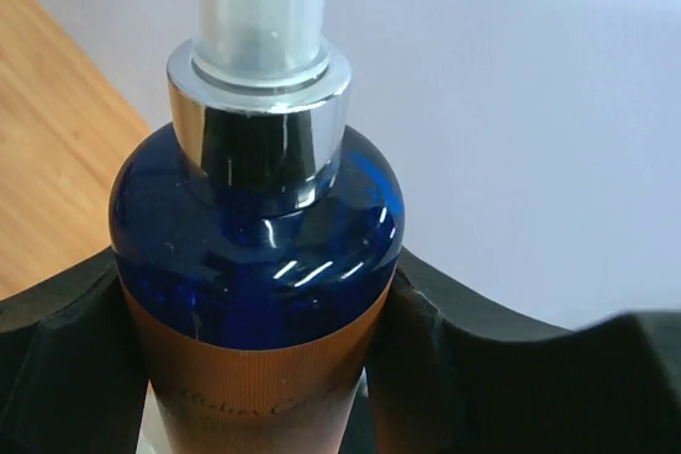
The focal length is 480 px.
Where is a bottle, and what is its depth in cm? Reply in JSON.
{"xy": [257, 210], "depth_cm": 7.6}
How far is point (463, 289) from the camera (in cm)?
9.0
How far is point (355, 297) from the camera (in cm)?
8.0
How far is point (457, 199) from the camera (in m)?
0.57
